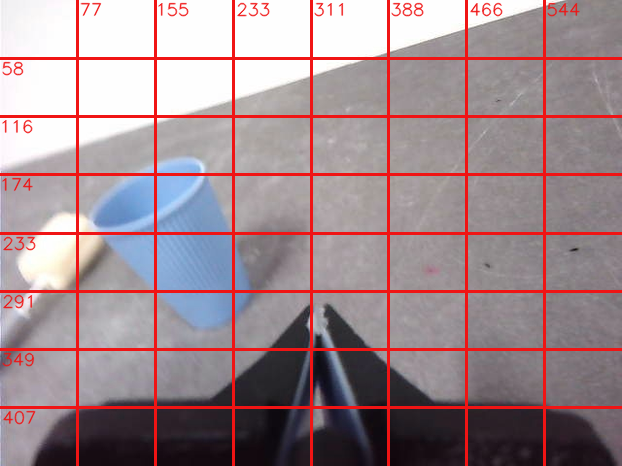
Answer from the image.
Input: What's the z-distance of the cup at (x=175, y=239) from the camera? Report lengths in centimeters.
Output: 27.3 centimeters
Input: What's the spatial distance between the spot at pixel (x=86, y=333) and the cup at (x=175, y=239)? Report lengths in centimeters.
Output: 17.1 centimeters
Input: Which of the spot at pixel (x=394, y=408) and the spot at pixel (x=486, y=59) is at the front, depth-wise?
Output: The spot at pixel (x=394, y=408)
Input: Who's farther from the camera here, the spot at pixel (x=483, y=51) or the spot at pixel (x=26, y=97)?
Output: The spot at pixel (x=26, y=97)
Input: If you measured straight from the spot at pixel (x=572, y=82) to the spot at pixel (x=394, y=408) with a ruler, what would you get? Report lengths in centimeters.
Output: 47.6 centimeters
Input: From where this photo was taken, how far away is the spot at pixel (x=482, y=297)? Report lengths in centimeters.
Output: 27.0 centimeters
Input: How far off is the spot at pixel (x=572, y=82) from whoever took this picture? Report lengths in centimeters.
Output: 43.2 centimeters
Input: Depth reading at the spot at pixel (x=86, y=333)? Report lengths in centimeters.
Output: 37.6 centimeters
